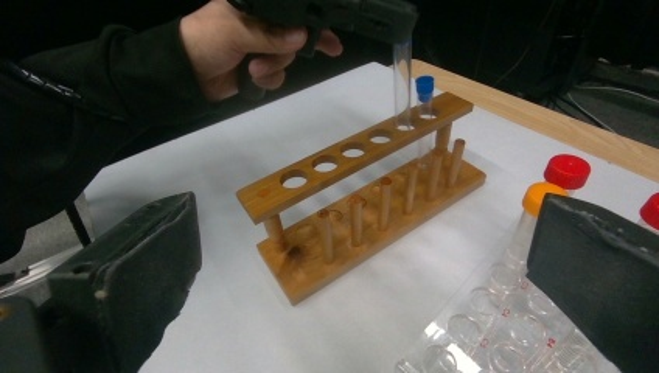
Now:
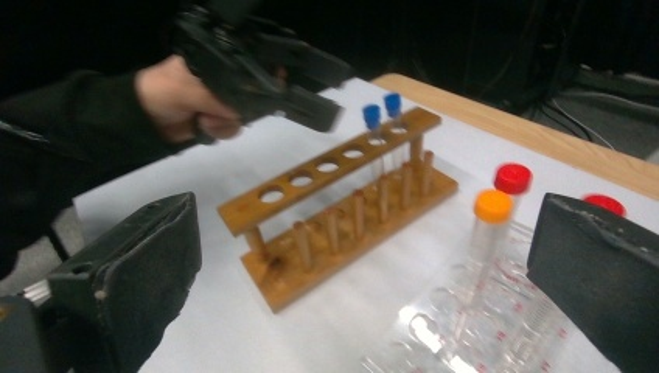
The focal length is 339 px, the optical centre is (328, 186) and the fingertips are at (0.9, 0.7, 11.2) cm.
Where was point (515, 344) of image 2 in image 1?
[560, 350]
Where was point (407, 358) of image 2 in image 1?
[440, 361]
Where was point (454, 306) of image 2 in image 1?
[493, 307]
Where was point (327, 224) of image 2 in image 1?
[351, 213]
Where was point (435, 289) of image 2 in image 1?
[472, 288]
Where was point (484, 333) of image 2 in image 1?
[527, 337]
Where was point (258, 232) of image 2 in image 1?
[278, 219]
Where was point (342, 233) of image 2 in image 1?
[365, 224]
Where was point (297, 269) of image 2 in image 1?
[318, 260]
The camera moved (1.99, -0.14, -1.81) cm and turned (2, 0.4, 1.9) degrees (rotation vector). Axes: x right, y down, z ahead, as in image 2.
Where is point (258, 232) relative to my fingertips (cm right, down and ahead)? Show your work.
Match in image 1: (278, 219)
Lens distortion: small
Without the rotation = (278, 219) rotated by (-2, -0.4, -1.9) degrees = (277, 233)
Parallax in x = 277 - 258 = 19 px
Pixels from centre = 277 - 328 = -51 px
Depth = (focal length × move right - pixels from centre × move ahead) / parallax = (339 × 1.99 - (-51) × (-1.81)) / 19 = (674.61 - 92.31) / 19 = 582.3 / 19 = 30.6 cm
Right of the camera = (x - centre x) × depth / focal length = (258 - 328) × 30.6 / 339 = -6.3 cm
Down from the camera = (y - centre y) × depth / focal length = (232 - 186) × 30.6 / 339 = 4.2 cm
Offset = (right, down, depth) - fingertips = (-6.3, 4.2, 30.6) - (0.9, 0.7, 11.2) = (-7.2, 3.5, 19.4) cm
Is that point where the fingertips would close? no
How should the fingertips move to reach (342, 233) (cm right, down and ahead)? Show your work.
Match in image 1: (365, 224)
Lens distortion: small
Without the rotation = (365, 224) rotated by (-2, -0.4, -1.9) degrees = (364, 235)
Parallax in x = 364 - 342 = 22 px
Pixels from centre = 364 - 328 = 36 px
Depth = (focal length × move right - pixels from centre × move ahead) / parallax = (339 × 1.99 - 36 × (-1.81)) / 22 = (674.61 - (-65.16)) / 22 = 739.77 / 22 = 33.6 cm
Right of the camera = (x - centre x) × depth / focal length = (342 - 328) × 33.6 / 339 = 1.4 cm
Down from the camera = (y - centre y) × depth / focal length = (233 - 186) × 33.6 / 339 = 4.7 cm
Offset = (right, down, depth) - fingertips = (1.4, 4.7, 33.6) - (0.9, 0.7, 11.2) = (0.5, 4.0, 22.4) cm
Is that point where the fingertips would close? no
